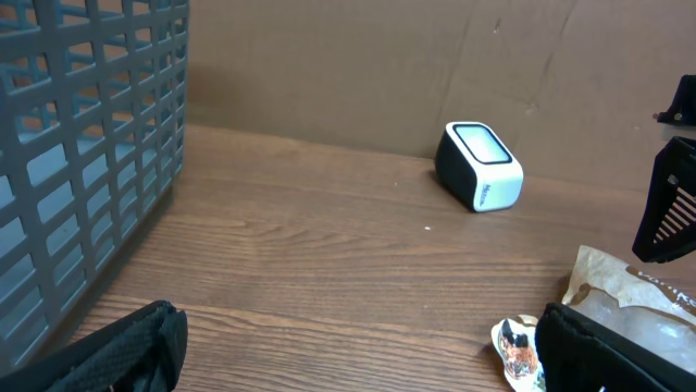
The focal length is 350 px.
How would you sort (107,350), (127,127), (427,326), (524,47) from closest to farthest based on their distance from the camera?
(107,350) → (127,127) → (427,326) → (524,47)

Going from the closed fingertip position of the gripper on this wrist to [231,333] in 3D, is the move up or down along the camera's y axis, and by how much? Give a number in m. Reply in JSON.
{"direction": "down", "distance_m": 0.072}

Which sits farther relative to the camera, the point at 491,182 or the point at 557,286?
the point at 491,182

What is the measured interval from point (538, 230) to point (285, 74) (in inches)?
17.58

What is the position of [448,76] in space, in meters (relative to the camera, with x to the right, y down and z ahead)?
(0.158, -0.193, 0.565)

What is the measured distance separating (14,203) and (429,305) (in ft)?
0.988

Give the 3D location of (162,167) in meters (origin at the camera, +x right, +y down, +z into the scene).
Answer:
(-0.174, -0.028, 0.327)

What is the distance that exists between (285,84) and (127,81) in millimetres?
336

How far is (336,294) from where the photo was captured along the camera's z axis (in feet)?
1.063

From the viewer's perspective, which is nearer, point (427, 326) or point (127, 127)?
point (127, 127)

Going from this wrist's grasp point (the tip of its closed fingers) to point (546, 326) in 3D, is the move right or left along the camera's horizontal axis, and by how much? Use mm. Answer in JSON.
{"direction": "right", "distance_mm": 52}

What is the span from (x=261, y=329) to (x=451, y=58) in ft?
1.573

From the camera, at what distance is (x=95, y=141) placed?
8.60 inches

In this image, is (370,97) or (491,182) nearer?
(491,182)

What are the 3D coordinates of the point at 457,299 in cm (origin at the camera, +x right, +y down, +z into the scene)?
(10.4, 10.0, 34.2)

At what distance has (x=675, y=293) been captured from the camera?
30.5 cm

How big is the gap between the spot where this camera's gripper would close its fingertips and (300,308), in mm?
222

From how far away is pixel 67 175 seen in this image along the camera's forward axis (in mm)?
193

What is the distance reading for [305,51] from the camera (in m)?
0.555

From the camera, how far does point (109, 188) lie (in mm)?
240

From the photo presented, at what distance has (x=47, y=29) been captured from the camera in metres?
0.163

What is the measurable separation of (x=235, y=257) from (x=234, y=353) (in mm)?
106

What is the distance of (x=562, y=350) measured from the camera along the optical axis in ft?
0.271

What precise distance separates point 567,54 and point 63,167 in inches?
25.07

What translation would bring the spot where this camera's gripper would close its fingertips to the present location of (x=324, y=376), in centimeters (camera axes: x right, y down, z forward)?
(-1.8, 9.6, 16.0)

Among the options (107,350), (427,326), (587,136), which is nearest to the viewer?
(107,350)

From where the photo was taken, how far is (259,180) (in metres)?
0.478
